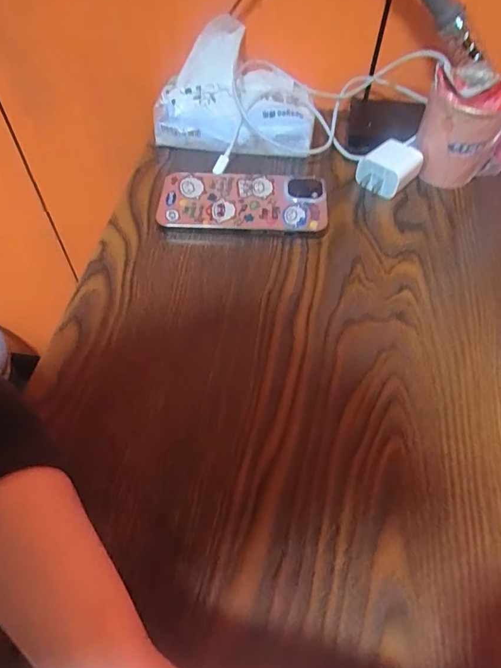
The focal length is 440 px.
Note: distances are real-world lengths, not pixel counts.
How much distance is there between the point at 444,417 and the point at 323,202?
20.1 cm

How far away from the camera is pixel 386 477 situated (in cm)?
26.1

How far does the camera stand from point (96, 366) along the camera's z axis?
0.986 ft

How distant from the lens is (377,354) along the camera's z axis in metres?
0.307

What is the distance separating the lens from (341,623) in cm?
21.7

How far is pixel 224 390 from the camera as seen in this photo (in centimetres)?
29.3

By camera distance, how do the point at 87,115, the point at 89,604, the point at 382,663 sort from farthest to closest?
the point at 87,115, the point at 382,663, the point at 89,604

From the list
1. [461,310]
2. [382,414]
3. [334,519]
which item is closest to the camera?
[334,519]

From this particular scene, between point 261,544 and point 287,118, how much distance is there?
1.153 ft

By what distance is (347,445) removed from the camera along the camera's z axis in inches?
10.82

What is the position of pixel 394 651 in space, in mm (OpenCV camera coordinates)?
(70, 155, 210)

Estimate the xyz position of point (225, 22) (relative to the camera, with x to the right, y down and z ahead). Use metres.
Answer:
(-0.022, -0.266, 0.391)

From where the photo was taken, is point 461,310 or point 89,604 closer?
point 89,604

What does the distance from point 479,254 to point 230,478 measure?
0.269 m

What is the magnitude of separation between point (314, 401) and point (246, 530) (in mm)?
92

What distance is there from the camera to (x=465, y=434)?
0.910ft

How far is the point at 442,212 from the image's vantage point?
0.394 metres

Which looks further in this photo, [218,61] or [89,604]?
[218,61]

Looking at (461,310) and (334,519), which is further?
(461,310)

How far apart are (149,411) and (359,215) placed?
24.7 cm

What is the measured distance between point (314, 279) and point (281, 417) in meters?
0.118

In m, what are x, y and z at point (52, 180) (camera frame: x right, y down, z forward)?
(-0.492, -0.379, 1.097)

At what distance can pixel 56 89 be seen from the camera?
738 millimetres
